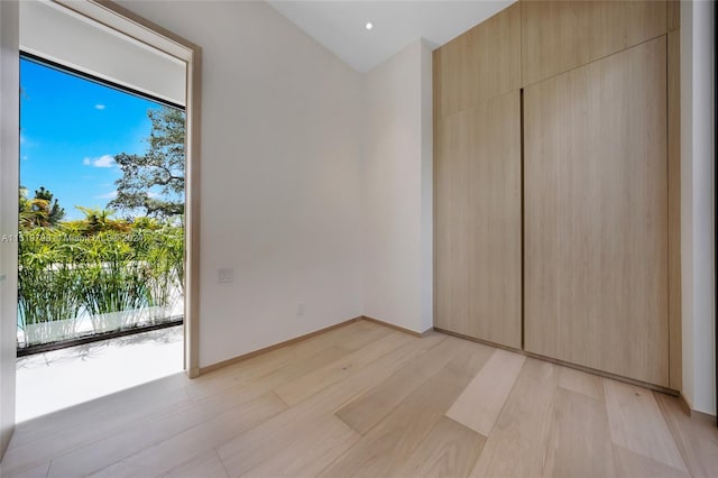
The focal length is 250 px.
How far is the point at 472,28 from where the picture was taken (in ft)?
8.04

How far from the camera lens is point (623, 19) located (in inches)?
68.3

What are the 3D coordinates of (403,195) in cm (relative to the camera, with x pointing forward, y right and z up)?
(275, 48, 47)

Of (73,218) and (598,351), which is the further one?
(73,218)

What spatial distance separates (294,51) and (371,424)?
309 cm

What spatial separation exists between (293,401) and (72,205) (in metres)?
2.55

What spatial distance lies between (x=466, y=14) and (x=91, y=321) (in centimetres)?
448

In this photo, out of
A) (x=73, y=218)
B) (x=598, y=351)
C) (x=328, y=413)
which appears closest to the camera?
(x=328, y=413)

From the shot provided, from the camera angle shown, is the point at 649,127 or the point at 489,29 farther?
the point at 489,29

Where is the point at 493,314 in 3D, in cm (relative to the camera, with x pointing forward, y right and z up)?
(235, 123, -70)

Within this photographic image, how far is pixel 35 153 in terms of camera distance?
206 cm

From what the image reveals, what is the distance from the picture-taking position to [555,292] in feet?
6.61

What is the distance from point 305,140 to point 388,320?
6.94 ft

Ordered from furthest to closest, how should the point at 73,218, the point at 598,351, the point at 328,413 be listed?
the point at 73,218 > the point at 598,351 > the point at 328,413

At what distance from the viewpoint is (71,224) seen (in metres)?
2.26

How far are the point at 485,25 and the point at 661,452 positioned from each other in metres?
3.22

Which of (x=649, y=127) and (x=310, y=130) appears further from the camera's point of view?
(x=310, y=130)

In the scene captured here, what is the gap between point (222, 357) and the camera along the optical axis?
1985 millimetres

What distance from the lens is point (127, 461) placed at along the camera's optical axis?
1.16 metres

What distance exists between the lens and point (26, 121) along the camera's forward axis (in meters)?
2.04

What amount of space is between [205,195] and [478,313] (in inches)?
101

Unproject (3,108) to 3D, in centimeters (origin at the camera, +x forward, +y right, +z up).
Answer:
(124, -172, 63)

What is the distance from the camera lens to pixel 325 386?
5.74 feet
